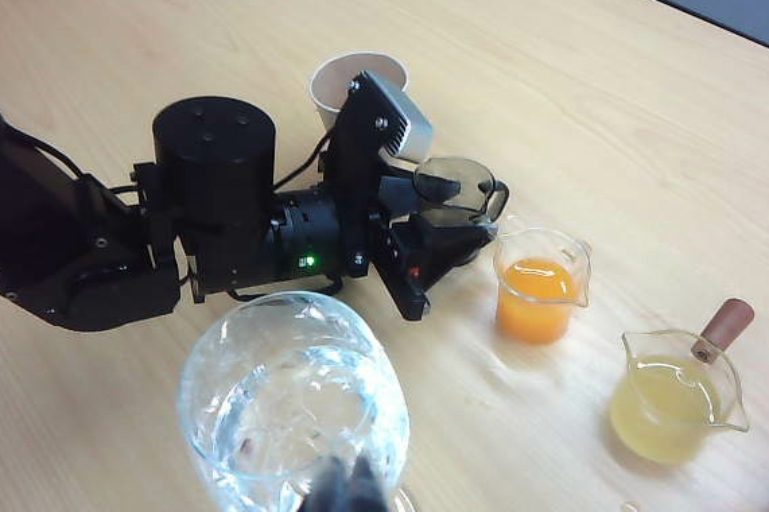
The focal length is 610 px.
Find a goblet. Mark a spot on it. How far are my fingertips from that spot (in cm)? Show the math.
Where the fingertips would meet: at (350, 468), depth ≈ 9.6 cm
Goblet: at (291, 429), depth ≈ 21.2 cm
Forward = object depth - fingertip depth = 21.2 - 9.6 = 11.6 cm
Right of the fingertips ≈ -3.1 cm
Down from the fingertips ≈ 3.2 cm
Total distance = √(forward² + right² + down²) = √(11.6² + (-3.1)² + 3.2²) = 12.4 cm
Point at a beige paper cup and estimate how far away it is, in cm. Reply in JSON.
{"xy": [330, 89], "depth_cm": 47.7}
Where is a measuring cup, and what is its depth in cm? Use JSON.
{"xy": [458, 190], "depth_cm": 43.6}
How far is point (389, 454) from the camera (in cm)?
21.9
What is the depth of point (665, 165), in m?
0.515
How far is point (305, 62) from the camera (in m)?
0.635
